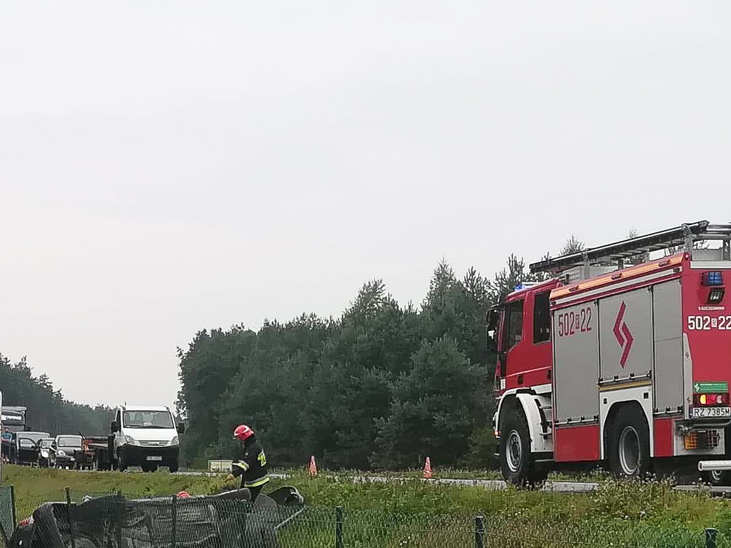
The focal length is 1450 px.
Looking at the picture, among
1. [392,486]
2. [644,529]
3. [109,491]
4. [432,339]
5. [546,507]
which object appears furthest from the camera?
[432,339]

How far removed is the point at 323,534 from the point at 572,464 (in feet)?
28.2

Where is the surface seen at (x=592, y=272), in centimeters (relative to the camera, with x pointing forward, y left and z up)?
(1987, -313, 3)

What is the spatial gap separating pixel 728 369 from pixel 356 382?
159ft

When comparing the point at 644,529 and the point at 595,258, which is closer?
the point at 644,529

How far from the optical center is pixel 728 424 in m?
16.2

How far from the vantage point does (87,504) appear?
607 inches

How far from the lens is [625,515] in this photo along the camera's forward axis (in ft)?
43.4

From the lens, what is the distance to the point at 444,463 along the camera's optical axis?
58.2 m

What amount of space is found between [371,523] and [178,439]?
33.1 meters

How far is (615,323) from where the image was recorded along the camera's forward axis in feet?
58.9

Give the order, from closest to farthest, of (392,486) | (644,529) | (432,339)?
(644,529), (392,486), (432,339)

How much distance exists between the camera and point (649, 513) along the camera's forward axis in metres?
13.1

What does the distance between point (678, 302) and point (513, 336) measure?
5.16m

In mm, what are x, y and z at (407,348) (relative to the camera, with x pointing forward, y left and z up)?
(65469, -1913, -3371)

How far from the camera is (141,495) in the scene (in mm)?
29365

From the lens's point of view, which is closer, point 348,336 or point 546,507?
point 546,507

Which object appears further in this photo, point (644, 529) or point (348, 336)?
point (348, 336)

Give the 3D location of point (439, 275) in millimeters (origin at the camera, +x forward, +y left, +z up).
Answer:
(70557, -3618, -99)

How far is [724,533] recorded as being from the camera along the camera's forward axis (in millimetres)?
10323

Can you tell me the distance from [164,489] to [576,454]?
12705mm

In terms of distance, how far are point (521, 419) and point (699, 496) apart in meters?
6.33

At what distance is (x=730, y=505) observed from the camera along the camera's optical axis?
43.6 feet
